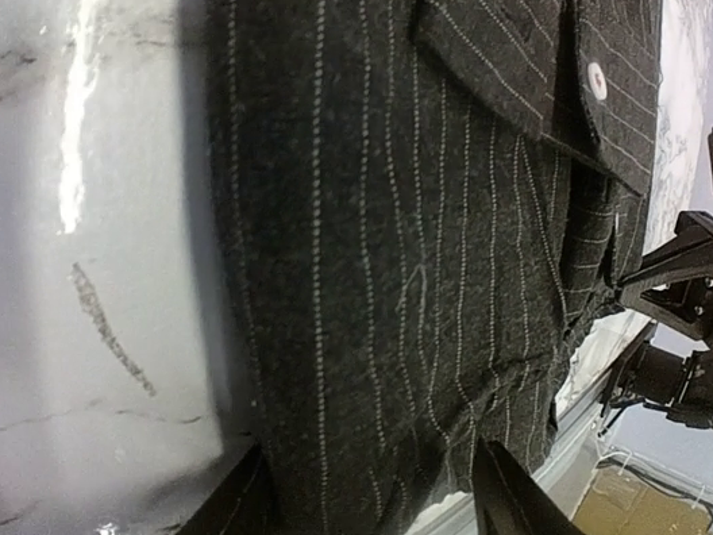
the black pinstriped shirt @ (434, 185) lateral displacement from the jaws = right: 1.2 cm
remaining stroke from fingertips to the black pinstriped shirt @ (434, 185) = 2.7 cm
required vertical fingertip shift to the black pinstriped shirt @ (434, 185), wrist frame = up: 5.6 cm
